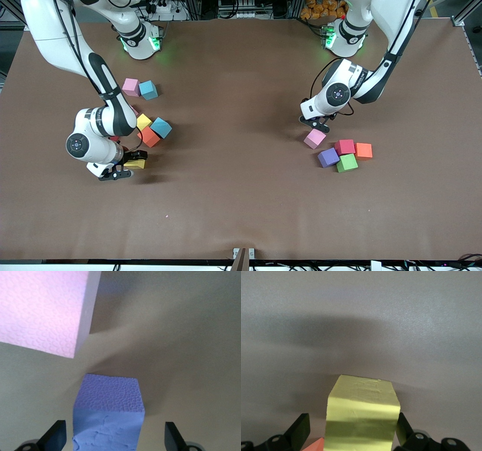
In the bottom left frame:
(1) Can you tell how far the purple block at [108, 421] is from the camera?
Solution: Estimated at 141 millimeters.
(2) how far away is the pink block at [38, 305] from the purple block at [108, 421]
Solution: They're about 101 millimeters apart.
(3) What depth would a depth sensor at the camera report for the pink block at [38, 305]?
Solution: It's about 99 millimeters away.
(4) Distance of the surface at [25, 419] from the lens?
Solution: It's 210 millimeters away.
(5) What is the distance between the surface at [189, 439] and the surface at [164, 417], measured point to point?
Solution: Around 59 millimeters.
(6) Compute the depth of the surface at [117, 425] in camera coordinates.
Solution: Looks like 142 millimeters.
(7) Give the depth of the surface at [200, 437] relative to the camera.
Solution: Close to 231 millimeters.
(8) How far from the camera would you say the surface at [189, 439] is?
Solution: Approximately 232 millimeters.
